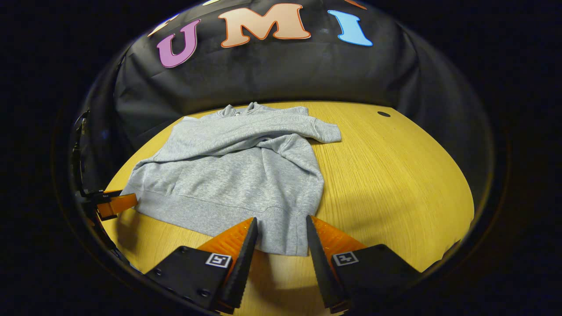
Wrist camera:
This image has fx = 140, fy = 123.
From the lens, point (211, 163) is about 9.4 inches away.
Measured from the camera, the closer of point (308, 87) and point (189, 237) is point (189, 237).
From the lens, point (233, 175) is about 8.2 inches away.
The camera is separated from point (261, 73) by 17.7 inches.
